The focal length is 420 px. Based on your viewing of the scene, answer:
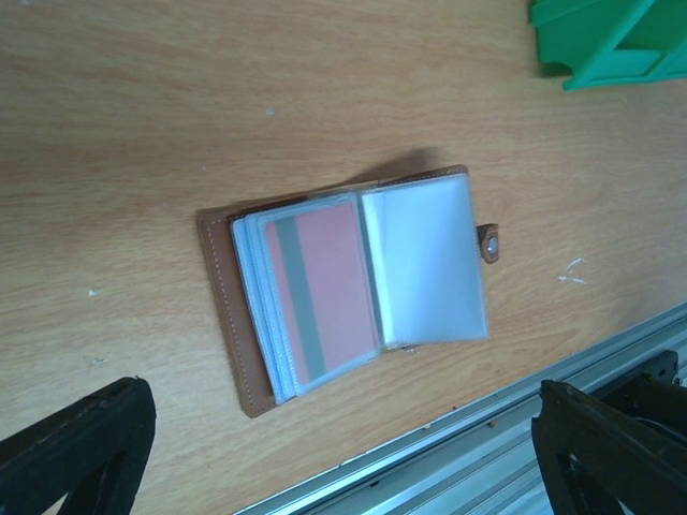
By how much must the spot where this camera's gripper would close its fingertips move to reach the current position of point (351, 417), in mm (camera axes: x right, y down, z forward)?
(6, 64, 155)

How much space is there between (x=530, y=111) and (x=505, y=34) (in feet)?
0.194

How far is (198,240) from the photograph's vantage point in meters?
0.194

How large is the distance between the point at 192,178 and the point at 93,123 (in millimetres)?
43

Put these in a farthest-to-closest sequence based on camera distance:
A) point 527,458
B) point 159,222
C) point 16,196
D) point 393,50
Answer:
point 527,458 → point 393,50 → point 159,222 → point 16,196

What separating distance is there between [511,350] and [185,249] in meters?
0.260

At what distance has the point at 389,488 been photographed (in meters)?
0.276

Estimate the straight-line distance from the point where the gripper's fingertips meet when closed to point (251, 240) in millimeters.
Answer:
115

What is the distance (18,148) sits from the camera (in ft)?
0.510

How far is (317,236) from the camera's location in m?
0.212

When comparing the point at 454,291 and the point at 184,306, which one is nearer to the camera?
the point at 184,306

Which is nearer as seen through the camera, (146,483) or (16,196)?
(16,196)

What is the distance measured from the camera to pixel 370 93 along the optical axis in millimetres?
238

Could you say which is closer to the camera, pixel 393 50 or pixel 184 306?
pixel 184 306

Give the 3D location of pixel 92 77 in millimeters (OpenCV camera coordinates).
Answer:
(-99, -71, 166)

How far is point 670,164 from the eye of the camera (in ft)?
1.513

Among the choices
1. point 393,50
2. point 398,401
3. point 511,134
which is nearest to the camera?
point 393,50

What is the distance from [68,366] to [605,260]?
0.434m

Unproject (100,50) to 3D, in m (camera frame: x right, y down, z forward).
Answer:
(-0.096, -0.082, 0.167)

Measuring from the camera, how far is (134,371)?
18.3 centimetres

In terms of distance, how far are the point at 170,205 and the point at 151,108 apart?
1.63 inches

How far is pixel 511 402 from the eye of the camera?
1.131 feet

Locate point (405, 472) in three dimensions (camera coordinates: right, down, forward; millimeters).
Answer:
(45, 150, 286)

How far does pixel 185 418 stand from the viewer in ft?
0.646

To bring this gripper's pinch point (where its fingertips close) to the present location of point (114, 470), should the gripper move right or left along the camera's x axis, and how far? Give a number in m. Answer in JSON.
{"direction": "left", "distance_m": 0.045}

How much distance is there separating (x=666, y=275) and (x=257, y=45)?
1.688 feet

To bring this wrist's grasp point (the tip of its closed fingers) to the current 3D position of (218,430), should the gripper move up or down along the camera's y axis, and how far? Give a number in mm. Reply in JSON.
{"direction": "down", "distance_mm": 53}
